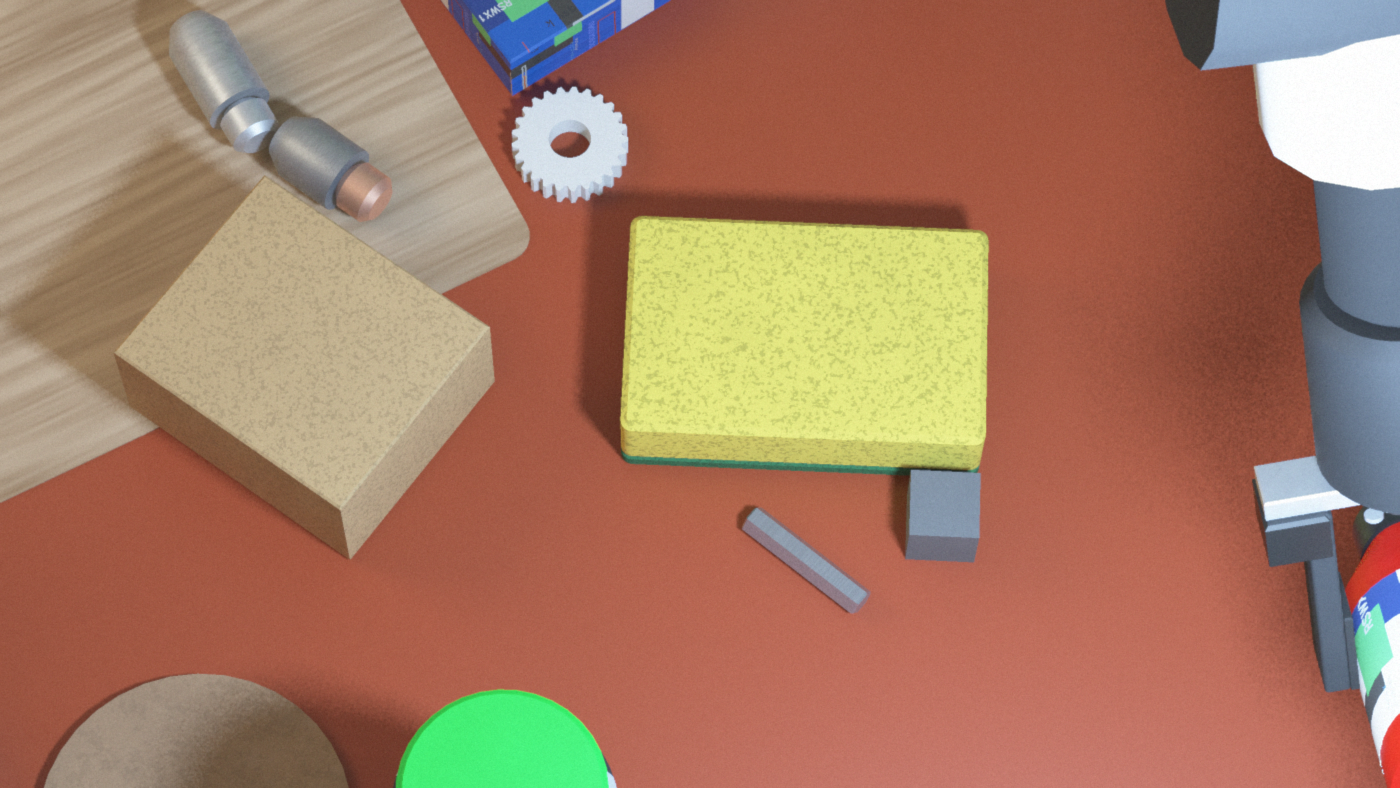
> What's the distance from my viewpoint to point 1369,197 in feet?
Roughly 3.2 feet.
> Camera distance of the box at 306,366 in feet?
Somewhere near 4.1 feet.
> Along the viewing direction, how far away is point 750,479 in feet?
4.2 feet or so.
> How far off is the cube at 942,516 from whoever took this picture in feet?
Maybe 4.1 feet.
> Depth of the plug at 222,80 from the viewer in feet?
Estimated at 4.3 feet.
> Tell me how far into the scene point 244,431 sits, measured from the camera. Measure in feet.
Roughly 4.1 feet.
